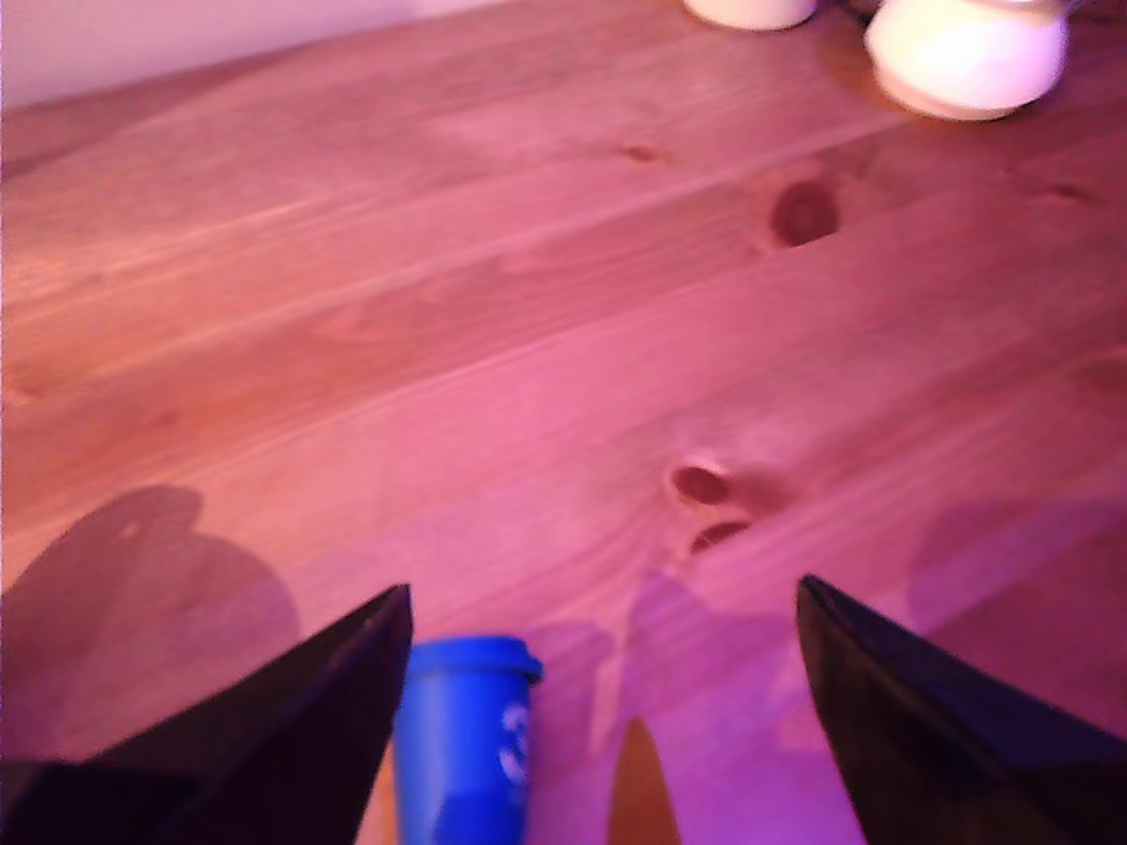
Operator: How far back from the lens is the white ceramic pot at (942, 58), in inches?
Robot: 14.6 inches
